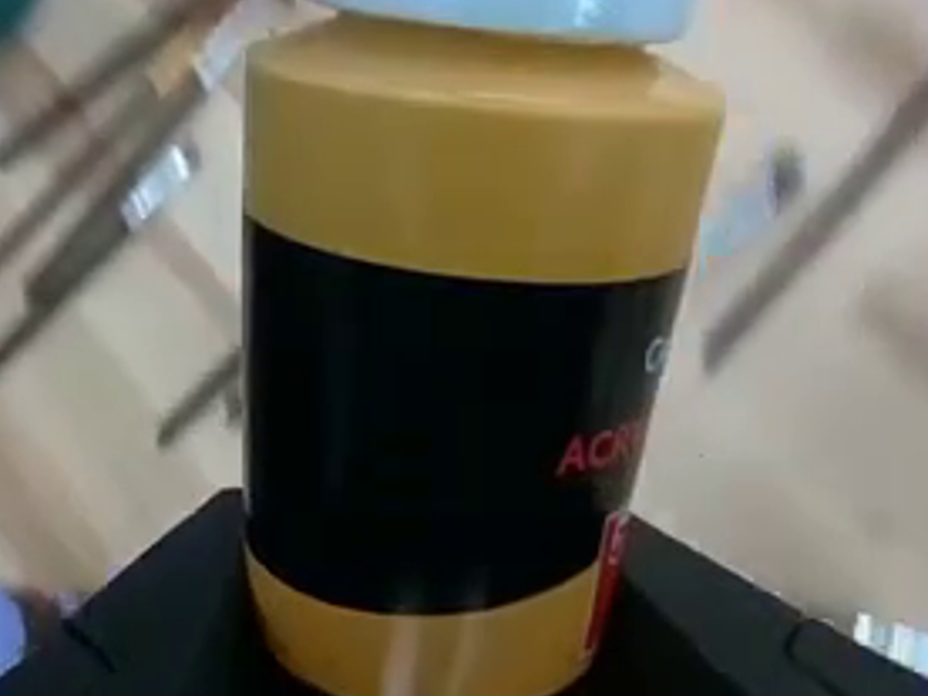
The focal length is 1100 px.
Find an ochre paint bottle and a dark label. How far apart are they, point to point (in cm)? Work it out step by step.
Ochre paint bottle: pixel (482, 146), depth ~ 6.5 cm
Dark label: pixel (452, 395), depth ~ 7.1 cm
Offset in the image plane ~ 1.5 cm
Depth offset = 7.1 - 6.5 = 0.6 cm
Straight-line distance = sqrt(offset in the image plane**2 + depth offset**2) = sqrt(1.5**2 + 0.6**2) = 1.6 cm
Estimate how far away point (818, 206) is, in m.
0.30
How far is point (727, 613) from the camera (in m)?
0.08
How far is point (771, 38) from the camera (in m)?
0.32
